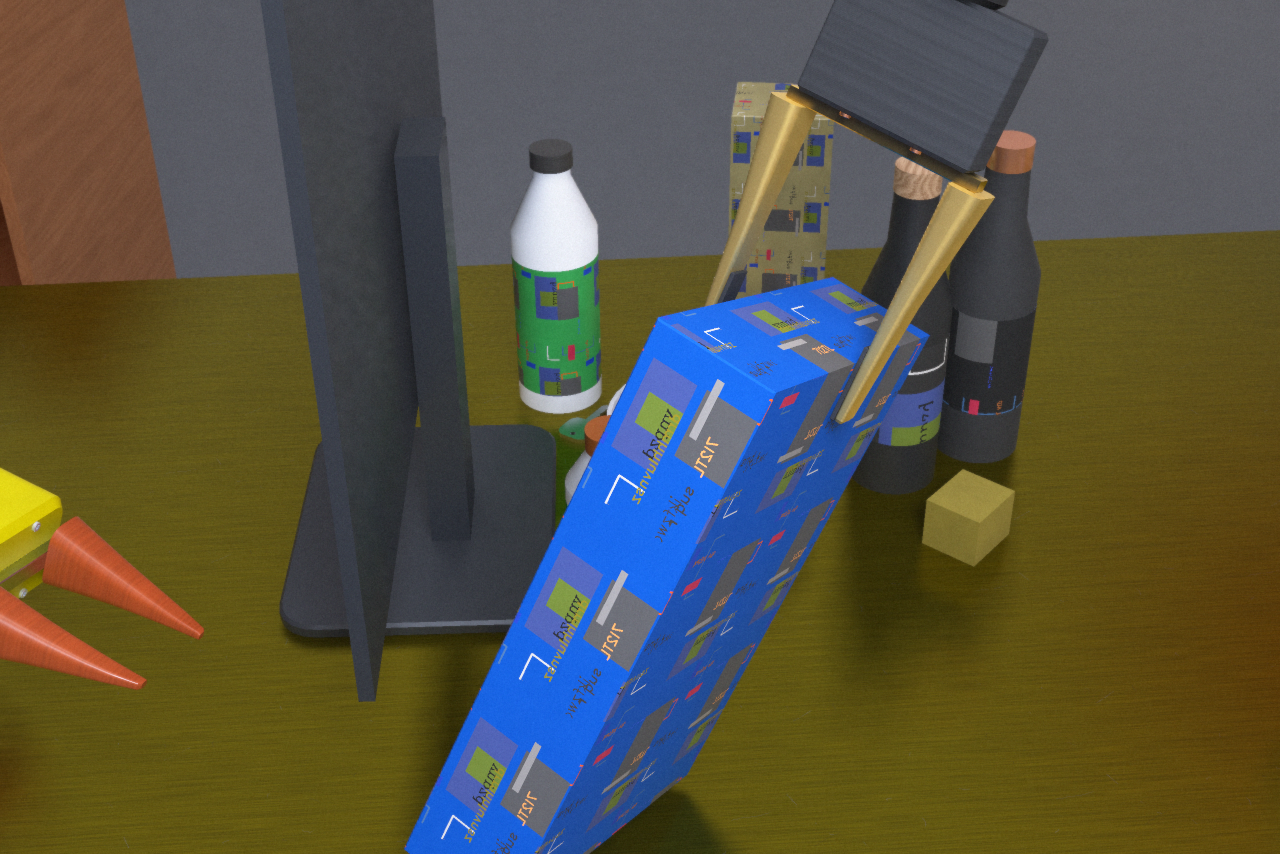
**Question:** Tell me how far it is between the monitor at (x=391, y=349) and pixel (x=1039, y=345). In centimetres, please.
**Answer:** 59.5

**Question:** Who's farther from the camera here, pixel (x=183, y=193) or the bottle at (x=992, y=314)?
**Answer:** pixel (x=183, y=193)

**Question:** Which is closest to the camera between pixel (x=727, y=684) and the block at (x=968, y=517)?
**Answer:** pixel (x=727, y=684)

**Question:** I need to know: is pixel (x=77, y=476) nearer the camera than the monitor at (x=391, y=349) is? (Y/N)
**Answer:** N

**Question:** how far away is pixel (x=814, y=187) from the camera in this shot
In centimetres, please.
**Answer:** 120.1

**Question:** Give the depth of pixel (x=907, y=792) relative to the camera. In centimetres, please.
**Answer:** 88.2

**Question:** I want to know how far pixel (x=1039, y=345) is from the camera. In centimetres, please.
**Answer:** 127.5

